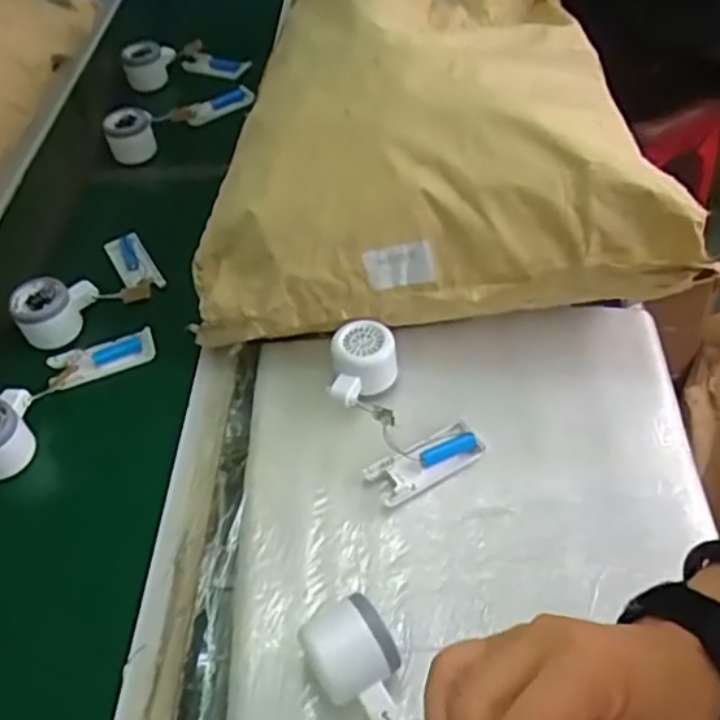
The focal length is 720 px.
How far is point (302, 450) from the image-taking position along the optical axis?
62.9cm

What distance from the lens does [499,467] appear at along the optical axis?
0.601 metres

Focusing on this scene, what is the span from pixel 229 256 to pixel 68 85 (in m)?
0.639

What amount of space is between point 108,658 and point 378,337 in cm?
46.8

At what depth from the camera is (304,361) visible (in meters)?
0.697

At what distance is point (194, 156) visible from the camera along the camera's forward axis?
95.9 centimetres

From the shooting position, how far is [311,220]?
0.627m

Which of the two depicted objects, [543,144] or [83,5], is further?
[83,5]

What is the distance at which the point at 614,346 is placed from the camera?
69.4 centimetres

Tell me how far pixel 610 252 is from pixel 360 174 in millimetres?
219

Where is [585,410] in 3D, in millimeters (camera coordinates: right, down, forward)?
(204, 45, 650)

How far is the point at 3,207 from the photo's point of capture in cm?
94.0

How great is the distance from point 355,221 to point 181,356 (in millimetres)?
238

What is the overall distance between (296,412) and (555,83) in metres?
0.389

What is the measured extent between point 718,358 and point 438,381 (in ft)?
2.085

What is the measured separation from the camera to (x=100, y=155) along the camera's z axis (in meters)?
0.961

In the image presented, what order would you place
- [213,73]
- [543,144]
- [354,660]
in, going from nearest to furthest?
1. [354,660]
2. [543,144]
3. [213,73]

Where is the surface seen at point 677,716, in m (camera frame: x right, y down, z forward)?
(0.121, 0.136, 0.275)

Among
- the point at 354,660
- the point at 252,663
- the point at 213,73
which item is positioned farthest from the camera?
the point at 213,73

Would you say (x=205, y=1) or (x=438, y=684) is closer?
(x=438, y=684)

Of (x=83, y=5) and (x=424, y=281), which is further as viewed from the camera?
(x=83, y=5)

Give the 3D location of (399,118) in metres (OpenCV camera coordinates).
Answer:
(0.034, -0.205, 0.611)

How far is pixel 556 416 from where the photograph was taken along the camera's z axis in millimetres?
645
